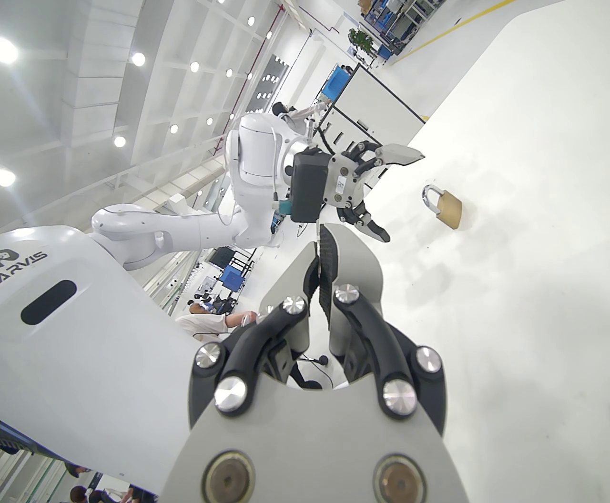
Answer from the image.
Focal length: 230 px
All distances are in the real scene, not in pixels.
Straight-line distance, point (106, 66) to point (127, 351): 4.5 m.
Straight-line distance, point (403, 154) to point (282, 20): 7.2 m.
Straight-line distance, point (85, 171) to point (473, 45): 5.9 m.
The picture puts point (403, 154) at a depth of 0.3 m.
The z-distance from the camera to point (85, 171) is 3.6 m.
Looking at point (282, 20) and point (431, 255), the one further back is point (282, 20).
Of point (106, 66) and point (473, 45), the one sitting further away is point (106, 66).
